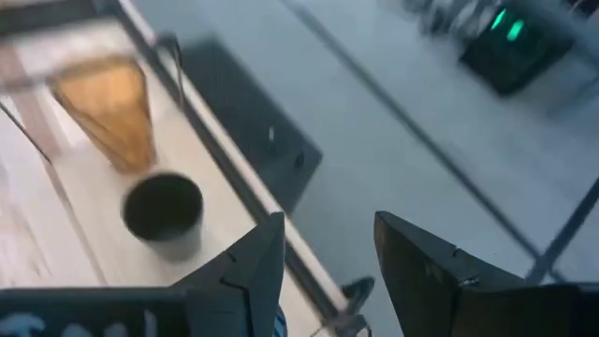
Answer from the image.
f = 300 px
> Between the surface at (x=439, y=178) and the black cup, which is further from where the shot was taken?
The surface at (x=439, y=178)
